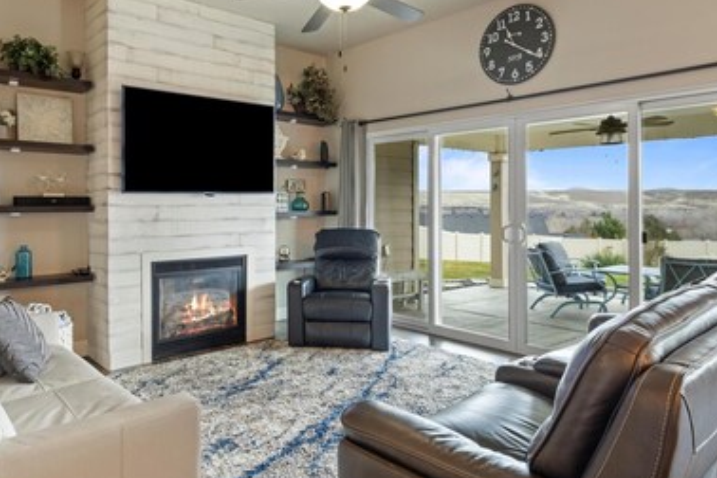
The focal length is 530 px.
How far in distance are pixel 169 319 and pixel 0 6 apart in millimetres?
2807

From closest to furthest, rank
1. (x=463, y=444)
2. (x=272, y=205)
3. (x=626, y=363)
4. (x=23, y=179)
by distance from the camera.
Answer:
(x=626, y=363) < (x=463, y=444) < (x=23, y=179) < (x=272, y=205)

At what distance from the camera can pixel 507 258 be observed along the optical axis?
16.1 feet

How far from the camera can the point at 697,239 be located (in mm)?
3945

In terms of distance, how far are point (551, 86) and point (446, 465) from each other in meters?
3.66

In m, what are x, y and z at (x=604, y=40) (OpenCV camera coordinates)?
(1.80, -1.49, 4.12)

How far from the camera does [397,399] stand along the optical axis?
355 centimetres

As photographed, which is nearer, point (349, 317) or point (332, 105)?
point (349, 317)

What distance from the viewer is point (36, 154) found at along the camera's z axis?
4.00 metres

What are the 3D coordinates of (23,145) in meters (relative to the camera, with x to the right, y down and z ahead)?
(-2.52, -0.71, 3.72)

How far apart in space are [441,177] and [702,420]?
13.7 feet

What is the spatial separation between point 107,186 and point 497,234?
3.40 meters

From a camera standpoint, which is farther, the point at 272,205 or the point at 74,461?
the point at 272,205

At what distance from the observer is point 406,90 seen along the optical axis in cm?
536

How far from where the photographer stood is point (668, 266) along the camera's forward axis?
408cm

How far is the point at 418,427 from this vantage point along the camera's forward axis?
166 centimetres

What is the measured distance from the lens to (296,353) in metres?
4.53

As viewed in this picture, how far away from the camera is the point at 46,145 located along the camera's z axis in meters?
3.84

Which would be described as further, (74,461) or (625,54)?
(625,54)

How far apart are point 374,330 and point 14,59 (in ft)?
11.7

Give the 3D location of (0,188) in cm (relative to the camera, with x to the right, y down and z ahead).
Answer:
(-278, -39, 383)

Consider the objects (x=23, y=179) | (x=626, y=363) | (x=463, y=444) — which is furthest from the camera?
(x=23, y=179)

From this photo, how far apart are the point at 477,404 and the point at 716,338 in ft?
3.27
